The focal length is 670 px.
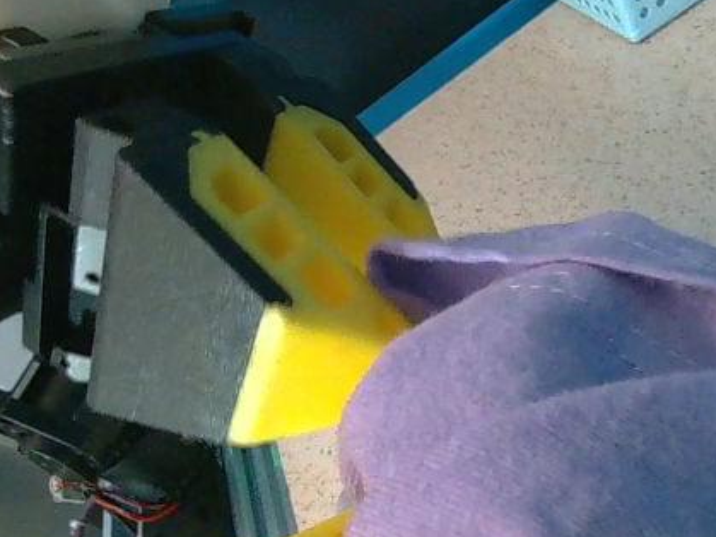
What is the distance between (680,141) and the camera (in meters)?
0.436

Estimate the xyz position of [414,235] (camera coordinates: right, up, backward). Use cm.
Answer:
(1.3, 0.8, -15.3)

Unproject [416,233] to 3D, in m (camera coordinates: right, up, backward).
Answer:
(0.013, 0.008, -0.153)

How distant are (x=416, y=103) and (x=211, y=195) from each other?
58.2 centimetres

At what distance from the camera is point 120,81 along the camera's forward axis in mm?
130

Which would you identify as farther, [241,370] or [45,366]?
[45,366]

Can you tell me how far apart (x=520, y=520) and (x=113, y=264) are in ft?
0.275

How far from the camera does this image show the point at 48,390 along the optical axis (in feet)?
1.314

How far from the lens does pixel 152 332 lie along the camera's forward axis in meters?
0.121

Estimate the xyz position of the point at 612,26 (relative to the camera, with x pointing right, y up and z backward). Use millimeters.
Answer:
(207, 197, -536)

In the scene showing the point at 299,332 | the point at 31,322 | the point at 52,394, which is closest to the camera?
the point at 299,332

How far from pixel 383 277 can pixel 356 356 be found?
0.069 ft

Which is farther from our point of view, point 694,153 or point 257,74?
point 694,153

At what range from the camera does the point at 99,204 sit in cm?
12.2

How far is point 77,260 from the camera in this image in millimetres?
129

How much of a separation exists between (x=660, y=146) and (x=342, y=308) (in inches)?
15.60

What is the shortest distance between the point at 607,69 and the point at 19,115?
504mm

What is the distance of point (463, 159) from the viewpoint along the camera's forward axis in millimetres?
556

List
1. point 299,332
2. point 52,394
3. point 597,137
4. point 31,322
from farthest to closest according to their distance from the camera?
1. point 597,137
2. point 52,394
3. point 31,322
4. point 299,332

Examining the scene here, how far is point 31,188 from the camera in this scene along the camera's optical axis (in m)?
0.122

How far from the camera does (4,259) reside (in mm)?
132

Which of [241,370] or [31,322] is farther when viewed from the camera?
[31,322]
